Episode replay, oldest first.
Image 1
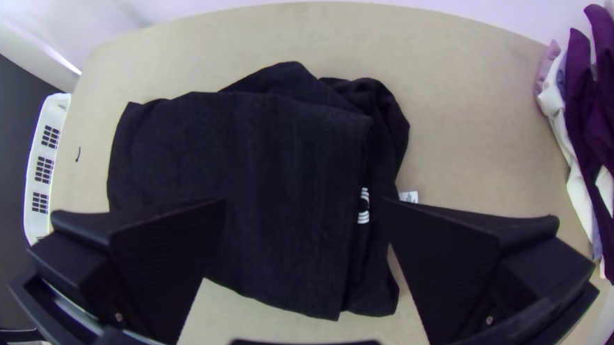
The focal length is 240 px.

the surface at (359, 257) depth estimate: 173 mm
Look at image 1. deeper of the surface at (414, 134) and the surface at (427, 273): the surface at (414, 134)
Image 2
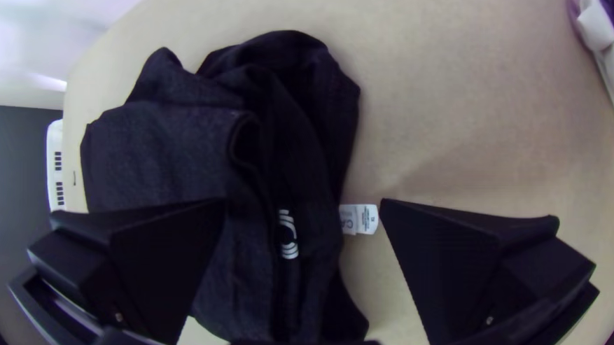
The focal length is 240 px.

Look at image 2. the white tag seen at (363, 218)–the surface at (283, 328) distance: 78 mm
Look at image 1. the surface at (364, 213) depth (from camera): 175 mm
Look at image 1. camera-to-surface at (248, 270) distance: 190 mm
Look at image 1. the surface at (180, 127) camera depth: 208 mm
